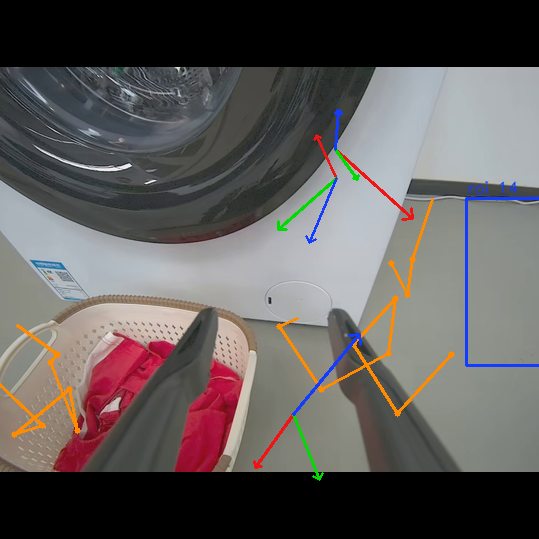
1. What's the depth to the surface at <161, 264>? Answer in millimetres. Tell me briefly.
The surface at <161, 264> sits 421 mm from the camera.
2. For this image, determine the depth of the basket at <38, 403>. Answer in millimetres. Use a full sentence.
From the look of it, the basket at <38, 403> is 334 mm from the camera.
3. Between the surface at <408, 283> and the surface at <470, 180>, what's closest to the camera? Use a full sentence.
Comparing the surface at <408, 283> with the surface at <470, 180>, the nearer to the camera is the surface at <408, 283>.
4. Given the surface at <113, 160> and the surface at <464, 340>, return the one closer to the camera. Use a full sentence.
Comparing the surface at <113, 160> and the surface at <464, 340>, the smaller distance from the camera belongs to the surface at <113, 160>.
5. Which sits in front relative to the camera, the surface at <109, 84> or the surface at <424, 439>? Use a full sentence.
Between the surface at <109, 84> and the surface at <424, 439>, the one closer to the camera is the surface at <424, 439>.
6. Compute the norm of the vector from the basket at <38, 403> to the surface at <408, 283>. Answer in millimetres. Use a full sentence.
The Euclidean distance from the basket at <38, 403> to the surface at <408, 283> measures 627 mm.
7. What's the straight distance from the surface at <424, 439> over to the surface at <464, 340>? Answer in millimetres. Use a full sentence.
The direct distance between the surface at <424, 439> and the surface at <464, 340> works out to 494 mm.
